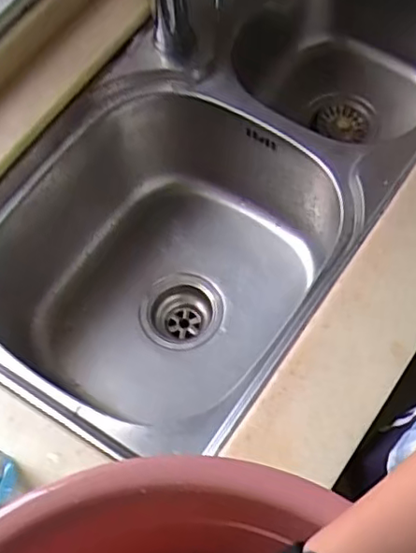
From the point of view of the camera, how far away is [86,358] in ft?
2.833

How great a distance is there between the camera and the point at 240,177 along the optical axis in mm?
933

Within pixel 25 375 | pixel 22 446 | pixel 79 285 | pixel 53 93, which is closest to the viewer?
pixel 22 446

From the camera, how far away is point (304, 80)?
110.9 cm

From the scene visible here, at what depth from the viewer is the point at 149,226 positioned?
0.976 meters

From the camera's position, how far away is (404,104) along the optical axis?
3.463ft

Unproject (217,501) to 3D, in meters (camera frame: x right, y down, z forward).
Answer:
(0.006, 0.149, 0.405)

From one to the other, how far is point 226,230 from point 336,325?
0.379 m

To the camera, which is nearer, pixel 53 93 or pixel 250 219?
pixel 53 93

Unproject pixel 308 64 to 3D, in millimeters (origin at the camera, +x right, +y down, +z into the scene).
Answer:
(167, -338, 1087)

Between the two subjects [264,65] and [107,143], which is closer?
[107,143]

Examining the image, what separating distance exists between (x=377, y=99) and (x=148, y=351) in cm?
59.3

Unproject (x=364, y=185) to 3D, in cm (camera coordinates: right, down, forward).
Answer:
(18.8, -10.8, 77.3)

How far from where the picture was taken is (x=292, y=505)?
387mm

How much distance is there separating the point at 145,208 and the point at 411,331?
485 millimetres

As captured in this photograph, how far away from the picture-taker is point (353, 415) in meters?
0.575

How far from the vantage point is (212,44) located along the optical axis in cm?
88.1

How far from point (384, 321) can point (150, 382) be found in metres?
0.346

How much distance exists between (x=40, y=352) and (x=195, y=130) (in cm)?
35.9

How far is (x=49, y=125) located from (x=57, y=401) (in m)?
0.353

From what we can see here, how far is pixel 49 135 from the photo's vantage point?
2.697ft

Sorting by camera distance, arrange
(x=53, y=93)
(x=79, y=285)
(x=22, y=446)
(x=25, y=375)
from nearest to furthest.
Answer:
(x=22, y=446) → (x=25, y=375) → (x=53, y=93) → (x=79, y=285)

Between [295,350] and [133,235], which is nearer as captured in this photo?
[295,350]
